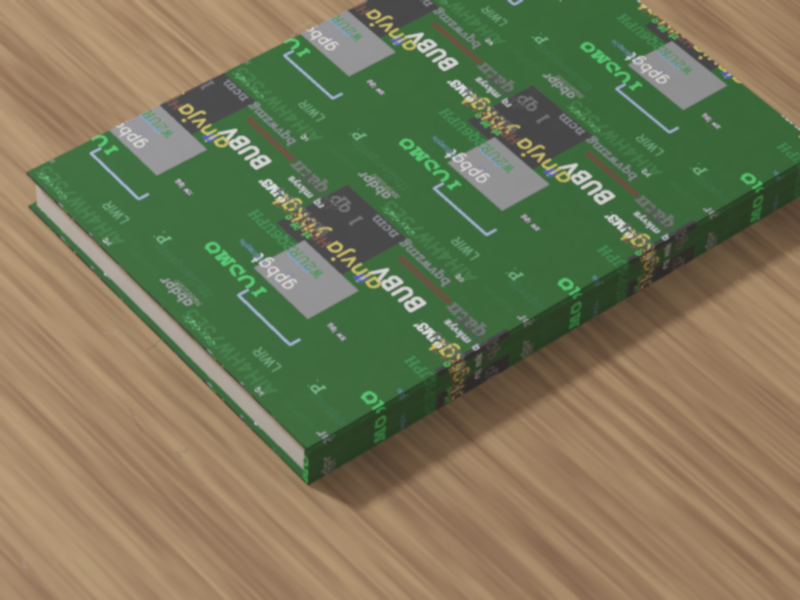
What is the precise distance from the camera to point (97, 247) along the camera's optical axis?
2.872 feet

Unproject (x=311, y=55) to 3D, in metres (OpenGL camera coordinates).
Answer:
(-0.026, 0.072, -0.925)

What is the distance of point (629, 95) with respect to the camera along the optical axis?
91.8 cm

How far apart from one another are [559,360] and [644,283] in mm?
38

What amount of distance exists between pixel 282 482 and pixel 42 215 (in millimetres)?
119

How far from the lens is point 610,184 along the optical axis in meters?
0.89

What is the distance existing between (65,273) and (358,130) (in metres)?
0.09

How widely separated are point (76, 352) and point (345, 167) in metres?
0.10

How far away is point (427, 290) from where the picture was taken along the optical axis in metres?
0.86

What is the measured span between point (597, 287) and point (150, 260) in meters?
0.12

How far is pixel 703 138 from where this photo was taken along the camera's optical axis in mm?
907

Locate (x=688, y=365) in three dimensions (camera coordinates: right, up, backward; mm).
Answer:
(79, -18, -865)

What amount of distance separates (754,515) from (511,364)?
0.08 metres

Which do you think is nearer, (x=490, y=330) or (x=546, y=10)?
(x=490, y=330)

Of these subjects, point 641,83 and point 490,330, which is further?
point 641,83

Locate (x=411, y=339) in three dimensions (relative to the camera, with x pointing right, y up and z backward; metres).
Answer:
(0.003, -0.011, -0.848)

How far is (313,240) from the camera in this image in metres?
0.87

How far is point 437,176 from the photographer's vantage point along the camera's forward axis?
35.11 inches

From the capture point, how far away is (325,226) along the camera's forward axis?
876 mm

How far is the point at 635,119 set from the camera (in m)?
0.91
